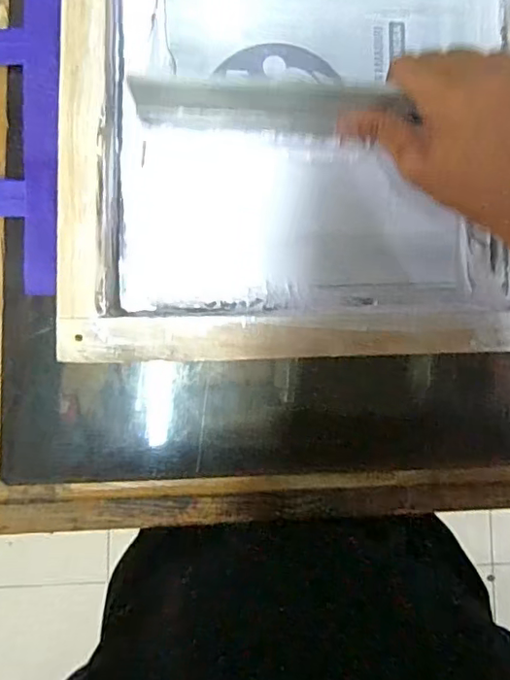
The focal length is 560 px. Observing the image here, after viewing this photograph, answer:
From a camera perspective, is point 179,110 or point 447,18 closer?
point 179,110

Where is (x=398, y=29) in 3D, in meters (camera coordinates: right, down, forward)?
(0.111, -0.242, 0.394)

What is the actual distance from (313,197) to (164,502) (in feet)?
0.816

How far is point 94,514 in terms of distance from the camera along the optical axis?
43.3 centimetres

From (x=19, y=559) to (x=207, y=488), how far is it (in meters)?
1.182

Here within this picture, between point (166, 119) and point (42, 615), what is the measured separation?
4.695ft

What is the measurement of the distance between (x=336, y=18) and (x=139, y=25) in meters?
0.149

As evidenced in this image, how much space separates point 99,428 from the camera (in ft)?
1.815

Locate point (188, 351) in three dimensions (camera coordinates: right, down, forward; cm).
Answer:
(-4.4, 0.3, 38.3)

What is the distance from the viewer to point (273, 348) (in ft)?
1.264

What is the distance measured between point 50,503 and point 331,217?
0.292 m

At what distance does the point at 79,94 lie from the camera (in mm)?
354

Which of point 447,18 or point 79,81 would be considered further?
point 447,18

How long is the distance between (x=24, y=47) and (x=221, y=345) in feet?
0.847

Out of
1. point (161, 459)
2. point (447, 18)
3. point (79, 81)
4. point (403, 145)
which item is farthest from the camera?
point (161, 459)

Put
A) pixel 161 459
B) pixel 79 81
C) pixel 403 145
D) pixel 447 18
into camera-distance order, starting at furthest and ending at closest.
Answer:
pixel 161 459 > pixel 447 18 > pixel 79 81 > pixel 403 145

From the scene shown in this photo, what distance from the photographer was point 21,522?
43.0cm

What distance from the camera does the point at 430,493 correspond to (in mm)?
447

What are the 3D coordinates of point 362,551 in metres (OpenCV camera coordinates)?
(0.090, 0.168, 0.495)

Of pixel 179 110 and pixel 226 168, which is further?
pixel 226 168

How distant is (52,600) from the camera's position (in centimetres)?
147.6

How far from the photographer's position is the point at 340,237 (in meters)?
0.411

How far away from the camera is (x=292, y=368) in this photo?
1.719ft
